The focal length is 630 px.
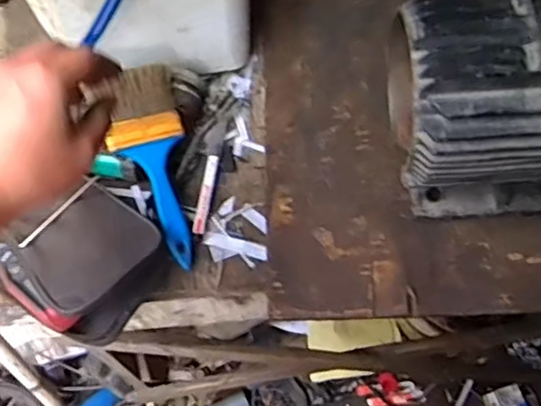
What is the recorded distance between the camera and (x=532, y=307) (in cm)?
53.2

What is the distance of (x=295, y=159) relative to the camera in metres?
0.621

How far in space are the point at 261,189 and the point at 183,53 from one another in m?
0.155

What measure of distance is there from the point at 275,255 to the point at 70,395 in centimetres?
75.0

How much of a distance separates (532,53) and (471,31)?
49 millimetres

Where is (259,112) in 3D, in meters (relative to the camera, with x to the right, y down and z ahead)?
(-0.011, -0.093, 0.651)

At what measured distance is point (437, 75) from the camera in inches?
18.96

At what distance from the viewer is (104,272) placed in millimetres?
534

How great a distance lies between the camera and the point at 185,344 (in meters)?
0.734

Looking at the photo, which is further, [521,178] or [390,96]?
[390,96]

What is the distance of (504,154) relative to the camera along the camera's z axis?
0.493 m

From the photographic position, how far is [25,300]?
1.771ft

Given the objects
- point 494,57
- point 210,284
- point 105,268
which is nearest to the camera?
point 494,57

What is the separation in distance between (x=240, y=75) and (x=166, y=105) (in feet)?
0.334

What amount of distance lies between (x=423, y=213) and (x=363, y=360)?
0.326 meters

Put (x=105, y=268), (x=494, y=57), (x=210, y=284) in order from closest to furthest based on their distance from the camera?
1. (x=494, y=57)
2. (x=105, y=268)
3. (x=210, y=284)

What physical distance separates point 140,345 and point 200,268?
0.193 metres

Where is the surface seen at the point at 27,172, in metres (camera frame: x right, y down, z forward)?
(-0.132, -0.017, 0.339)

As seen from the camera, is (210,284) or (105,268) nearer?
(105,268)

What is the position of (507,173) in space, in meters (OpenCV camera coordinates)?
(0.190, -0.023, 0.506)

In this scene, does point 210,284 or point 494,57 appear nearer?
point 494,57

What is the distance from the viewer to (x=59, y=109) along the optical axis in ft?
1.157

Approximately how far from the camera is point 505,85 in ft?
1.548
